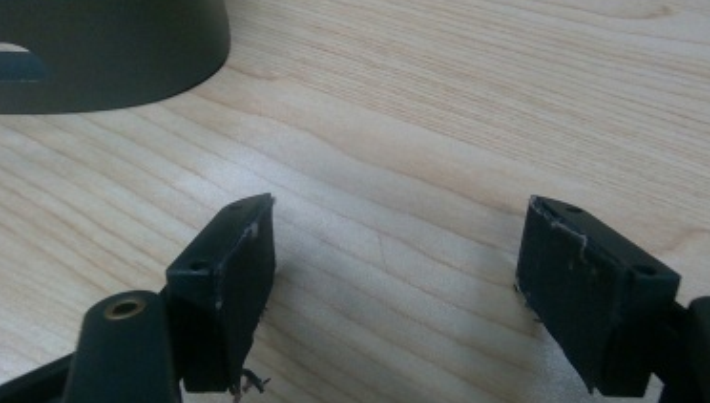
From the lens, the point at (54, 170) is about 17.5 centimetres away.
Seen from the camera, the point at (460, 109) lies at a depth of 18.1 centimetres.
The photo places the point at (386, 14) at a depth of 21.1 centimetres.
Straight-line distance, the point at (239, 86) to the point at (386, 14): 8.3 centimetres.
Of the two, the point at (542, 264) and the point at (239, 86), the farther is the point at (239, 86).
